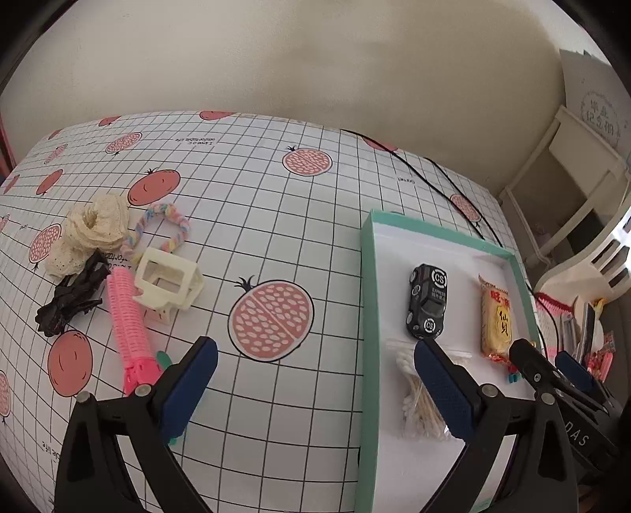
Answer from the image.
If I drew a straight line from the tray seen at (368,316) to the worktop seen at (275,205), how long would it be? ~146mm
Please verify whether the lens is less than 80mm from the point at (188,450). No
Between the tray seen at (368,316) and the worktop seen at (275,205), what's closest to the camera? The tray
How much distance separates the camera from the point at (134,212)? ~210mm
